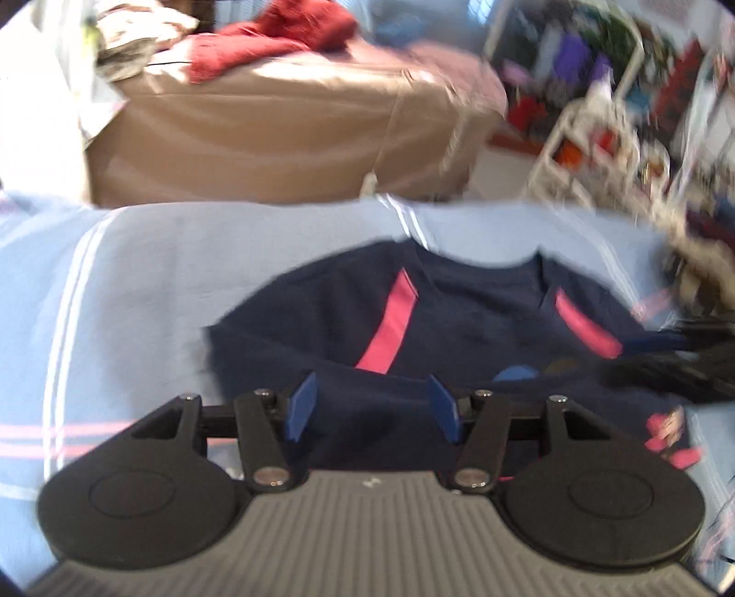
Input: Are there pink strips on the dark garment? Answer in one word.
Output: Yes
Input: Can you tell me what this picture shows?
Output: A black and grey gripper is in front of a navy garment with pink strips lying on light blue striped bedding, with a tan covered object topped with red fabric and a blurry cluttered area behind.
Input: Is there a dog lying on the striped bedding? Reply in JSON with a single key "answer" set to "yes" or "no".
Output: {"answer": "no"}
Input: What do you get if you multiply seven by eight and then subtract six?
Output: Fifty
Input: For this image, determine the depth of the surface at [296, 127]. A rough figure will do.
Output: Approximately 91 centimetres
